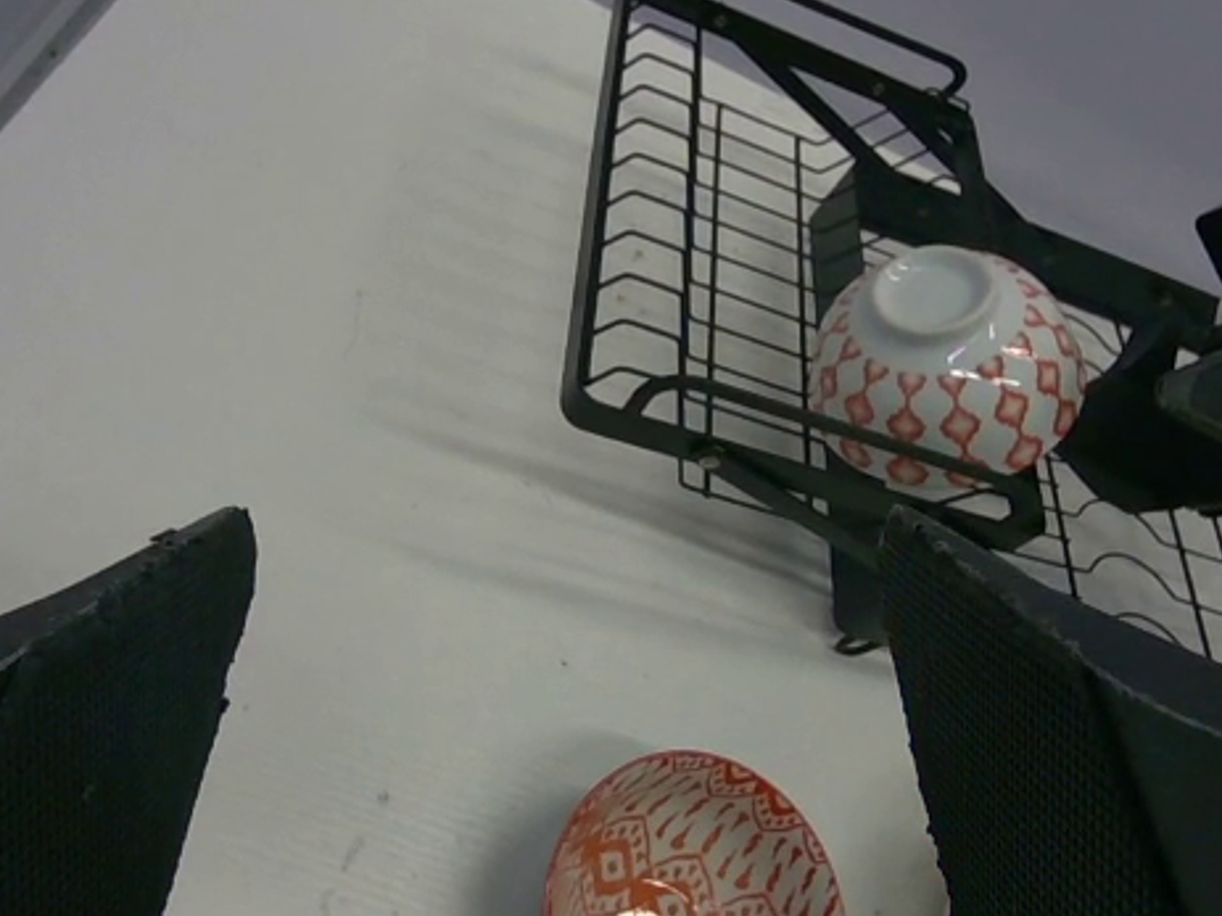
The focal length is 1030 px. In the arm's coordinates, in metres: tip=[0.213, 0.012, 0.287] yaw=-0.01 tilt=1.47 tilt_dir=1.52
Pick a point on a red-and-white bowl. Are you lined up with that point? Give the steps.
Red-and-white bowl: pixel (695, 914)
Spot straight below the gripper: (286, 903)
Error right in the image ≈ 0.140 m
Error up in the image ≈ -0.001 m
Image right, in the arm's axes = (cos(yaw), sin(yaw)) = (cos(-0.01), sin(-0.01)) = (1.000, -0.010)
Image up, in the arm's axes = (-sin(yaw), cos(yaw)) = (0.010, 1.000)
Move = error right · image right + error up · image up = 0.140 · (1.000, -0.010) + (-0.001) · (0.010, 1.000) = (0.140, -0.002) m
Target = tip + move = (0.213, 0.012) + (0.140, -0.002) = (0.353, 0.010) m
Length of the move = √(0.140² + (-0.002)²) = 0.140 m
Lined up (within 0.02 m)? 0.140 ≥ 0.02, so no
